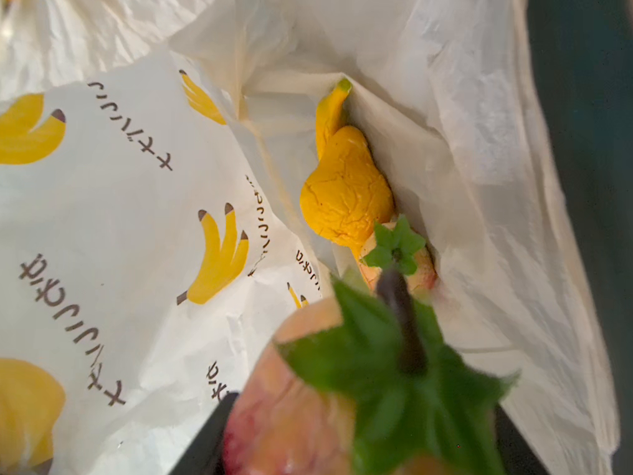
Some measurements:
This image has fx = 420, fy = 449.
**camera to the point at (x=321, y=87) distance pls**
~31.3 cm.

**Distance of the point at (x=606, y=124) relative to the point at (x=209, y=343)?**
~22.0 cm.

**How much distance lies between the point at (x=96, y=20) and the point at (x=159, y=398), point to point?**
~18.1 cm.

